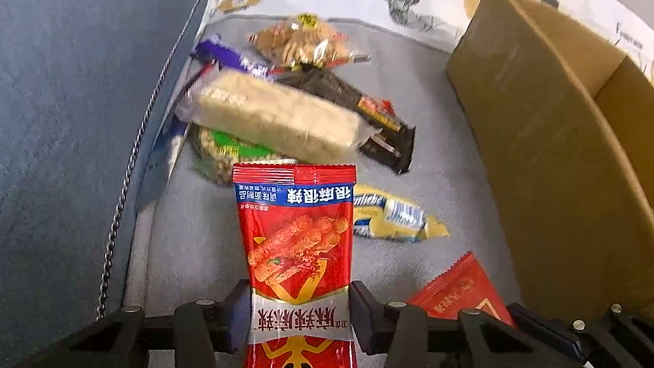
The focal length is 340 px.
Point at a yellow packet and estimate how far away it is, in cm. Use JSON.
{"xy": [396, 216], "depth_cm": 22.2}
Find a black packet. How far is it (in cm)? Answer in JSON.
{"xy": [373, 119], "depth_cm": 26.4}
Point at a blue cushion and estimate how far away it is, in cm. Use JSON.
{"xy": [60, 105], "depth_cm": 11.9}
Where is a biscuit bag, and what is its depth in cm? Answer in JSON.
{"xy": [304, 41], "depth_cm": 27.9}
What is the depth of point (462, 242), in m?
0.24
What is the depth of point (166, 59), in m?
0.25
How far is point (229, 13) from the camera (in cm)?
36.8
